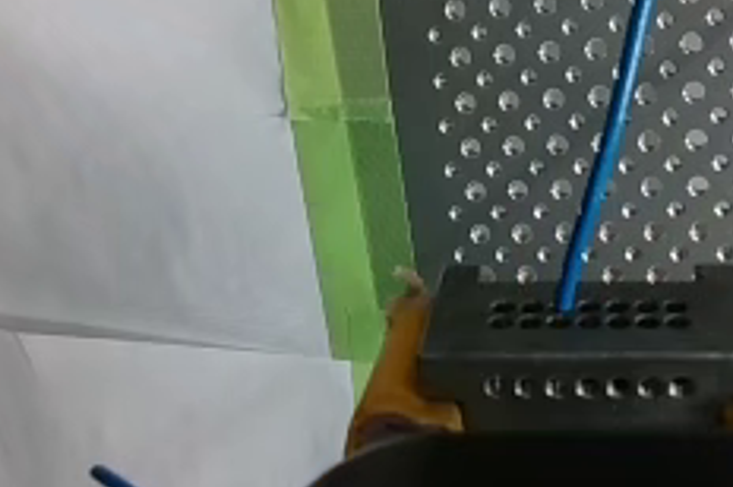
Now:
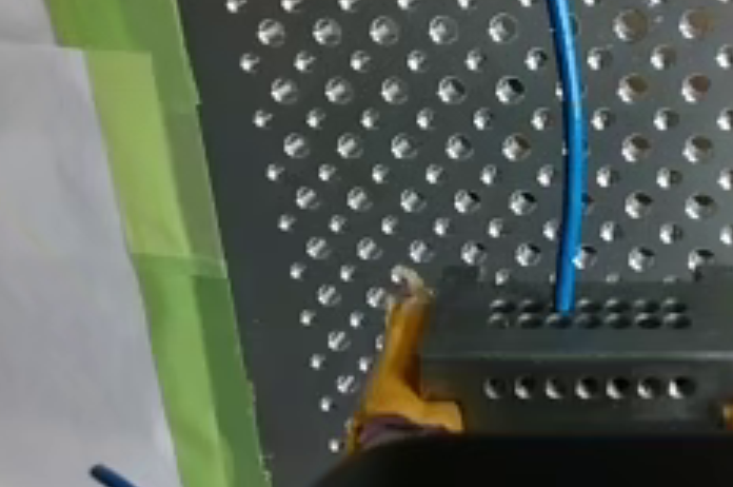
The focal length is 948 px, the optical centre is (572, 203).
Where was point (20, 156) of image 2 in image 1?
[285, 433]
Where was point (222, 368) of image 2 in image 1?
out of view
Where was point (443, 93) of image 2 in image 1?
hidden
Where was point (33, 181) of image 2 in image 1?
[291, 451]
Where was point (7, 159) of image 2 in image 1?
[274, 435]
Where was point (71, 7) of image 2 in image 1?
[346, 334]
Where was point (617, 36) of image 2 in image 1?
out of view
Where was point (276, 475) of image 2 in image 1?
out of view
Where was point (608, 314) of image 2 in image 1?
on the gripper
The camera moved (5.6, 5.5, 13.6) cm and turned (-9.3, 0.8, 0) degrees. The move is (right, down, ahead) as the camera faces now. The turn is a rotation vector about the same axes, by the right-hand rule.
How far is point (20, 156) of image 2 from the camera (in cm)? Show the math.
Match in image 1: (285, 433)
Lens distortion: small
Without the rotation = (285, 433) rotated by (9.3, -0.8, 0) degrees = (278, 276)
Parallax in x = 278 - 20 = 258 px
Pixels from centre = 278 - 572 = -294 px
Depth = (focal length * move right - pixels from centre * move ahead) / parallax = (948 * 5.6 - (-294) * 13.6) / 258 = (5308.8 - (-3998.4)) / 258 = 9307.2 / 258 = 36.1 cm
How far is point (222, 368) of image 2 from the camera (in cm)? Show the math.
Match in image 1: out of view, so can't triangulate
Depth by eye: about 38.5 cm
